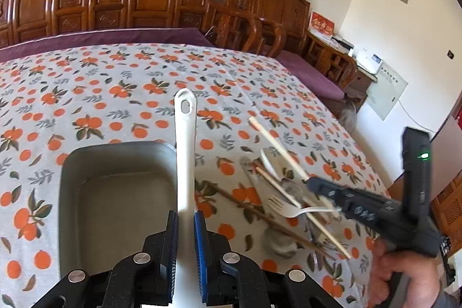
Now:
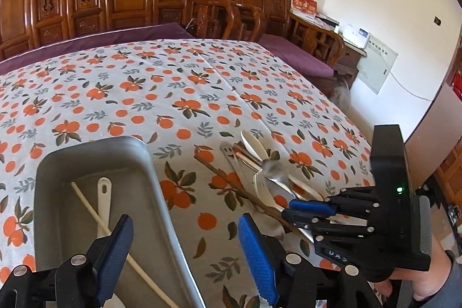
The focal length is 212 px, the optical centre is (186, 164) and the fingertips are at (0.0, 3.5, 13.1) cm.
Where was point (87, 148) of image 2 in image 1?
[116, 148]
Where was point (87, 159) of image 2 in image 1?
[114, 159]
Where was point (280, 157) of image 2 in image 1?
[294, 176]
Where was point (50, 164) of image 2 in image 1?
[76, 160]
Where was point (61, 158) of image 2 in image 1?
[88, 156]
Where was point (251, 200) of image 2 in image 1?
[267, 216]
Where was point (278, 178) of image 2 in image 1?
[293, 198]
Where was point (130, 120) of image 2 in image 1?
[154, 124]
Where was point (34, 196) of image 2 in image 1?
[59, 192]
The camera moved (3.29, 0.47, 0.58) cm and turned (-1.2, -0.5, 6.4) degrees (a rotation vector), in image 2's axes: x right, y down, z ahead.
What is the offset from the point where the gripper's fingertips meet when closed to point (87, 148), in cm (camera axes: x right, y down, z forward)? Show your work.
In image 1: (116, 148)
Lens distortion: too large to triangulate
Depth by eye ≈ 21.1 cm
Right of the camera ≈ -10.7 cm
Down from the camera ≈ -1.7 cm
Offset = (right, down, depth) - fingertips = (-10.7, -1.7, 21.1) - (0.0, 3.5, 13.1) = (-10.7, -5.2, 8.0) cm
Would closing now pinch that exact spot? no
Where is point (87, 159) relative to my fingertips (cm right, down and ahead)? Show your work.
In image 1: (114, 159)
Lens distortion: too large to triangulate
Depth by eye ≈ 22.0 cm
Right of the camera ≈ -11.1 cm
Down from the camera ≈ -0.5 cm
Offset = (right, down, depth) - fingertips = (-11.1, -0.5, 22.0) - (0.0, 3.5, 13.1) = (-11.1, -4.0, 8.9) cm
Would closing now pinch that exact spot? no
